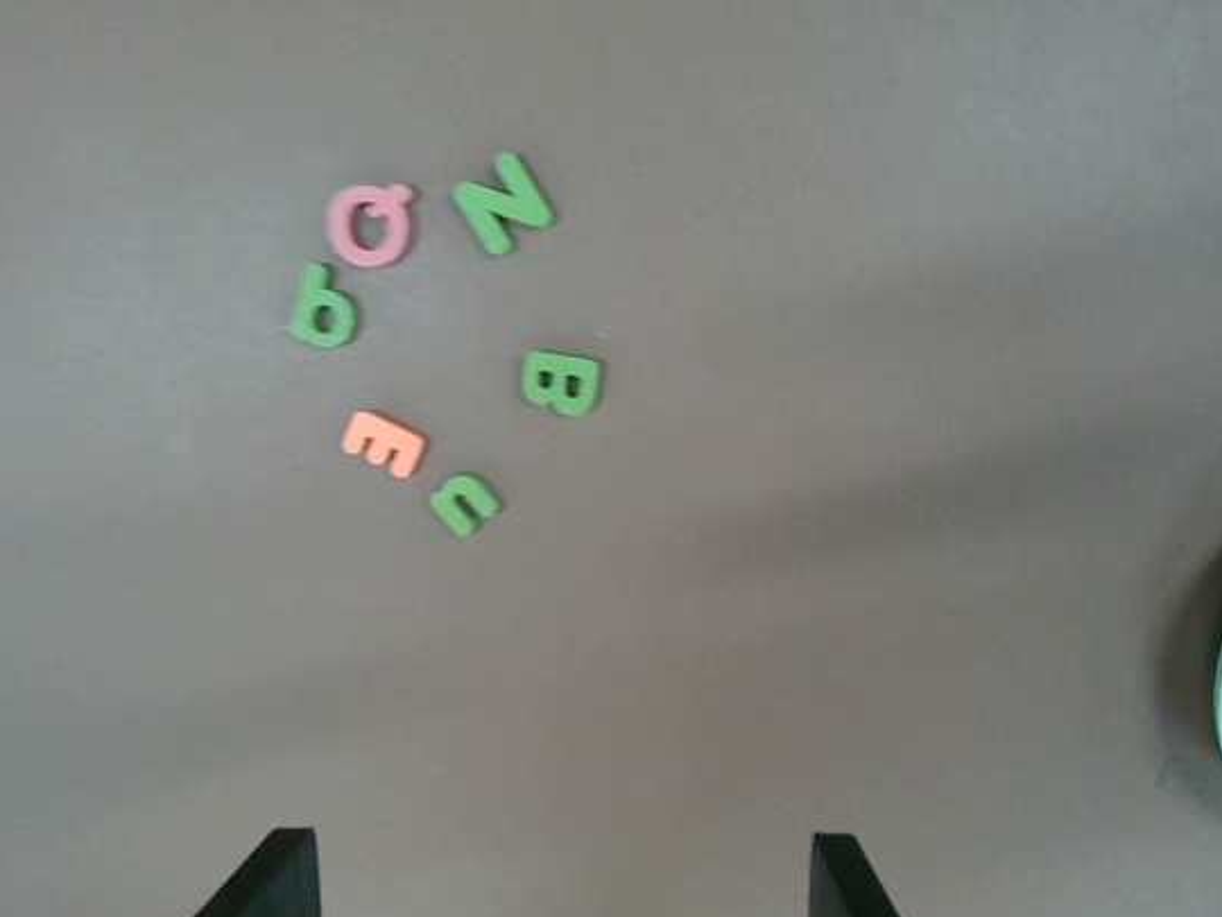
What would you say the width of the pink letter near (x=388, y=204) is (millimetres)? 36 mm
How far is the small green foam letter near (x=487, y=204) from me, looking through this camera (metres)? 0.356 m
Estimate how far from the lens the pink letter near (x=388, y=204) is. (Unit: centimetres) 35.7 cm
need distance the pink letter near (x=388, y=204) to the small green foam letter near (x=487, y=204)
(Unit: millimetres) 41 mm
